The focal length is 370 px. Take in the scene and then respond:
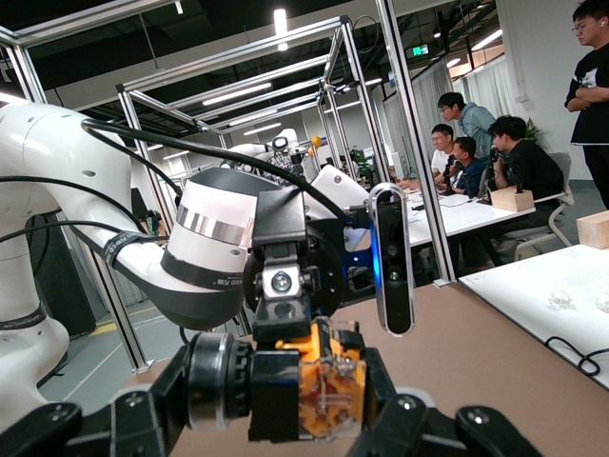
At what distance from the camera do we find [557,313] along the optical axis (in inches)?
36.70

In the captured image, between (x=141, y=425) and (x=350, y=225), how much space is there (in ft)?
0.57

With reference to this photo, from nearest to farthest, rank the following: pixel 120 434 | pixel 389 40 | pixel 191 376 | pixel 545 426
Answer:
pixel 120 434, pixel 191 376, pixel 545 426, pixel 389 40

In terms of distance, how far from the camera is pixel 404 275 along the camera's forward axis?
0.775ft

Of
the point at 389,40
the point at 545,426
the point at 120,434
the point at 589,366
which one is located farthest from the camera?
the point at 389,40

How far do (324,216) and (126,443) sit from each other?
188mm

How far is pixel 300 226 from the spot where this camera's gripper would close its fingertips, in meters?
0.07

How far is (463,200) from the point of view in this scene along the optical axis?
8.742 feet

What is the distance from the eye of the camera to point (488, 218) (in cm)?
208.4

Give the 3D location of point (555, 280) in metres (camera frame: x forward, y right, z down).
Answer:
(1.096, 0.746, 0.151)

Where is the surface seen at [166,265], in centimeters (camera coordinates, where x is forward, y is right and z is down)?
(32.9, -12.5, 3.1)

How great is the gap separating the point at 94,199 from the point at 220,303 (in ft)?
0.66

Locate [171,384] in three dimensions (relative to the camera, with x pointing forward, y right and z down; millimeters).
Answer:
(124, -46, 52)

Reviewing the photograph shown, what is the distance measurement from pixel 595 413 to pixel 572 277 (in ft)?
1.92

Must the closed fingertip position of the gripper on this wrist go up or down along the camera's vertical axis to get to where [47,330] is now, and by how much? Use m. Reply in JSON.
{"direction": "down", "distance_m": 0.113}

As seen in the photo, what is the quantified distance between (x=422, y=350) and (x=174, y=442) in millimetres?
915

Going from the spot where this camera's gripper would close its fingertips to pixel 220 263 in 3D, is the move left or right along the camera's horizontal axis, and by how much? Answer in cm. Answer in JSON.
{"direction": "left", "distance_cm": 6.3}

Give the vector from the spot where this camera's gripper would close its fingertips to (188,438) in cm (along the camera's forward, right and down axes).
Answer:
(69.6, -26.7, 43.1)

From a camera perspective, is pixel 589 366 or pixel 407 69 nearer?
pixel 589 366

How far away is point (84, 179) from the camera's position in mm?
404

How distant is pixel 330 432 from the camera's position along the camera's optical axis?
12.8cm

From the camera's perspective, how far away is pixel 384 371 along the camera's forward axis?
132 mm

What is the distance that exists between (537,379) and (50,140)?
0.90 meters

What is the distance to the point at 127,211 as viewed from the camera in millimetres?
426

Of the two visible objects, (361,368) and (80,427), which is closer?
(80,427)

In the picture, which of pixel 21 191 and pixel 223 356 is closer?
pixel 223 356

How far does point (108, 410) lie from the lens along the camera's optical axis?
0.11 metres
